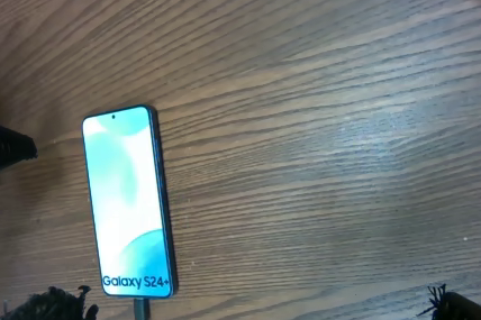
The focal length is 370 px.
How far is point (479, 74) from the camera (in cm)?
21.5
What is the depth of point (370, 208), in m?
0.242
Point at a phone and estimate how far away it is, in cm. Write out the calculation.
Pixel: (121, 137)
Endpoints: (118, 110), (140, 296)
Size in pixels = sqrt((140 - 118)^2 + (296 - 110)^2) = 187 px
Physical size: about 15.5 cm
Depth = focal length * physical size / size in pixels = 370 * 15.5 / 187 = 30.7 cm
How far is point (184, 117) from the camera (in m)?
0.287
